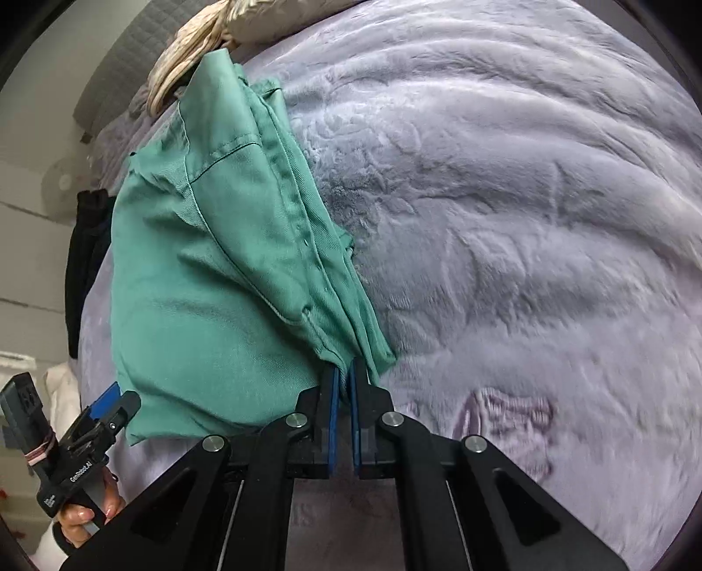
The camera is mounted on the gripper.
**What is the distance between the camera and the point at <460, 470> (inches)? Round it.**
2

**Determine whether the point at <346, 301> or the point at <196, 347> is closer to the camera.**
point at <346, 301>

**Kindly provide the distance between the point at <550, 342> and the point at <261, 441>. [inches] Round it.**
4

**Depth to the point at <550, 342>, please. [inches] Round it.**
3

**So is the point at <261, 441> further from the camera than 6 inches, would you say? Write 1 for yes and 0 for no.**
0

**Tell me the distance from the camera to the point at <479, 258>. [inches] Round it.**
3

